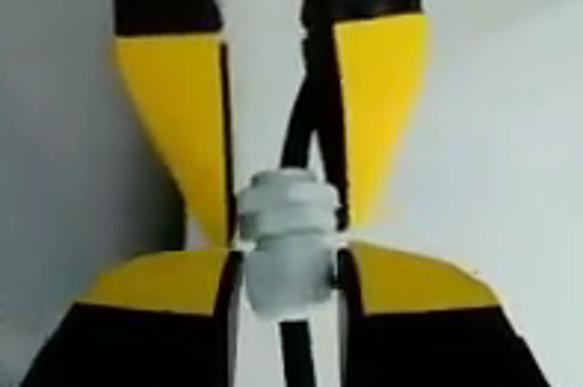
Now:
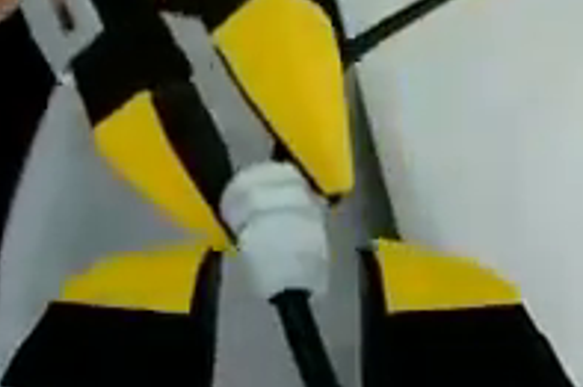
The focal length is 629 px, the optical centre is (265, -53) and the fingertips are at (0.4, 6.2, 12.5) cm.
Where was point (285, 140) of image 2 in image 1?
[348, 166]
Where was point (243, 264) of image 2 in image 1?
[278, 286]
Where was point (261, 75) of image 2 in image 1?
[362, 95]
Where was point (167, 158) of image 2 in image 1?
[212, 127]
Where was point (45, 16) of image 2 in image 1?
out of view
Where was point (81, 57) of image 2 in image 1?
out of view
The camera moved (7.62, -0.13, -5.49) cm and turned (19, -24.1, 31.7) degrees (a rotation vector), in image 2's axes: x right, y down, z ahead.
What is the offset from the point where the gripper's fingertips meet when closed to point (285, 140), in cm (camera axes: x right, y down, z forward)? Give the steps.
Same point in image 1: (348, 166)
Lens distortion: small
Without the rotation = (348, 166) rotated by (-19, 24.1, -31.7) degrees = (929, 310)
Disparity in x = 929 - 285 = 644 px
Pixels from centre = 929 - 265 = 664 px
Depth = (focal length * move right - pixels from centre * move ahead) / disparity = (629 * 7.62 - 664 * (-5.49)) / 644 = (4792.98 - (-3645.36)) / 644 = 8438.34 / 644 = 13.1 cm
Right of the camera ~ 0.4 cm
Down from the camera ~ 4.2 cm
Offset = (right, down, depth) - fingertips = (0.4, 4.2, 13.1) - (0.4, 6.2, 12.5) = (0.0, -2.0, 0.6) cm
If I closed now, would that point be between the fingertips? no
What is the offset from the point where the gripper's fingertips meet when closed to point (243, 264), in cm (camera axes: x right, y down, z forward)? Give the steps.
Same point in image 1: (278, 286)
Lens distortion: large, but it has little effect on this depth
Without the rotation = (278, 286) rotated by (-19, 24.1, -31.7) degrees = (974, 550)
Disparity in x = 974 - 243 = 731 px
Pixels from centre = 974 - 265 = 709 px
Depth = (focal length * move right - pixels from centre * move ahead) / disparity = (629 * 7.62 - 709 * (-5.49)) / 731 = (4792.98 - (-3892.41)) / 731 = 8685.39 / 731 = 11.9 cm
Right of the camera ~ -0.5 cm
Down from the camera ~ 6.6 cm
Offset = (right, down, depth) - fingertips = (-0.5, 6.6, 11.9) - (0.4, 6.2, 12.5) = (-0.9, 0.4, -0.6) cm
If I closed now, would that point be between the fingertips? yes
